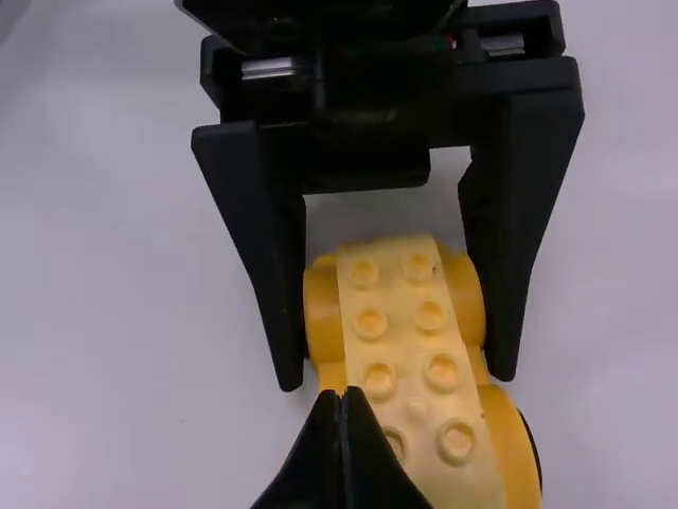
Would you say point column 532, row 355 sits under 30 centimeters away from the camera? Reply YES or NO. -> YES
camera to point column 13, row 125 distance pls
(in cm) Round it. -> 24 centimeters from the camera.
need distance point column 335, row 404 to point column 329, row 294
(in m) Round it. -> I'd say 0.05 meters.
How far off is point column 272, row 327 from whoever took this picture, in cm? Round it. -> That's 12 centimeters.
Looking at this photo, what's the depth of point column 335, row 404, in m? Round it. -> The camera is 0.08 meters from point column 335, row 404.
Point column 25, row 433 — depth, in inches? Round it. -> Somewhere near 6 inches.
